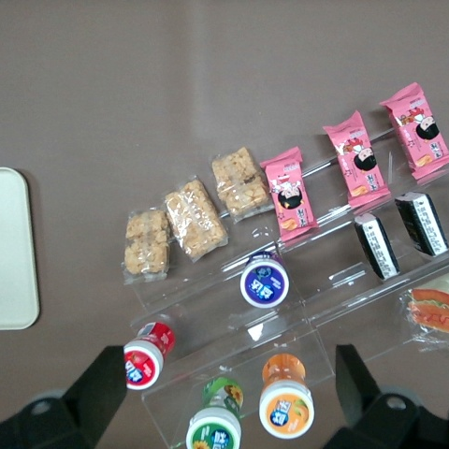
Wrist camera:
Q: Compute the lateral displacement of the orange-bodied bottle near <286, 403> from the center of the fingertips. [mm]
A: Right 39 mm
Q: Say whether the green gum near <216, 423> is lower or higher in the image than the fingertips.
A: Lower
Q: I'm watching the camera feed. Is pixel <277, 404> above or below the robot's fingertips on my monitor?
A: Below
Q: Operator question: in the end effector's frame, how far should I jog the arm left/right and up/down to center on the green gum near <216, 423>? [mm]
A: Left 32 mm; down 172 mm
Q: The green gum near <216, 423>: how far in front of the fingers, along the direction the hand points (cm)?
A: 18.6 cm
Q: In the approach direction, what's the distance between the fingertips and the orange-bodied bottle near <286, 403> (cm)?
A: 18.4 cm
